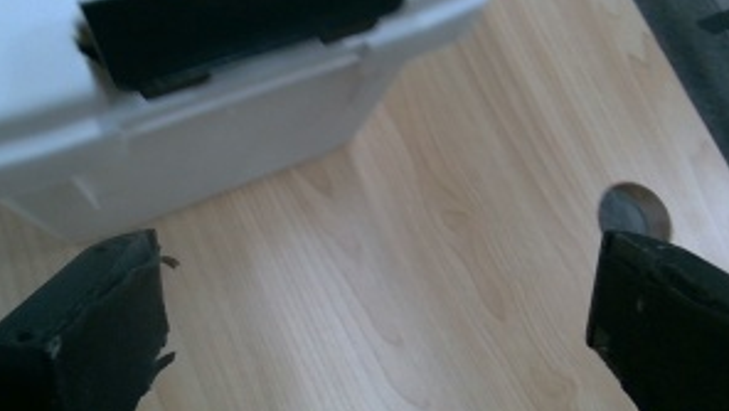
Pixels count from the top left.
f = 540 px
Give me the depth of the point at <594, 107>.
34 cm.

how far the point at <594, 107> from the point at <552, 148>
4 cm.

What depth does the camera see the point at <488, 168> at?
30 cm.

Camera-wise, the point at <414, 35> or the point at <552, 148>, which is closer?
The point at <414, 35>.

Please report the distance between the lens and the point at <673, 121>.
35 cm.

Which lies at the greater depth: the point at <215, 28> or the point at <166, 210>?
The point at <166, 210>.

